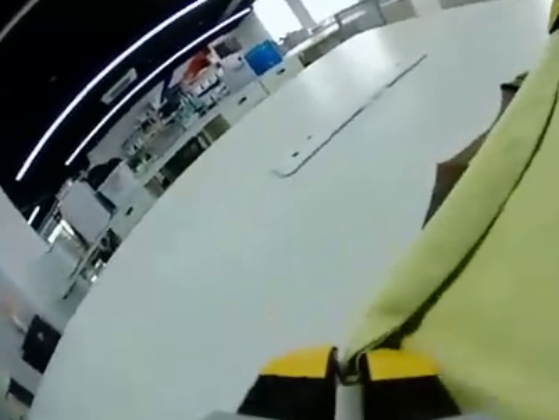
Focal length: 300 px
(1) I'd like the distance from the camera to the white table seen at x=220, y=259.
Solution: About 11.5 in from the camera.
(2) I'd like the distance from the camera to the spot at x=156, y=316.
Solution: About 12.0 in from the camera.
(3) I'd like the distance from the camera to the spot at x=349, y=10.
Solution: About 90.5 in from the camera.
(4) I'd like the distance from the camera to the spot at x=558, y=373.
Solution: About 2.1 in from the camera.
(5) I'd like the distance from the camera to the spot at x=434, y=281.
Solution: About 4.5 in from the camera.
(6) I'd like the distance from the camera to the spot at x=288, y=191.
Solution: About 11.8 in from the camera.
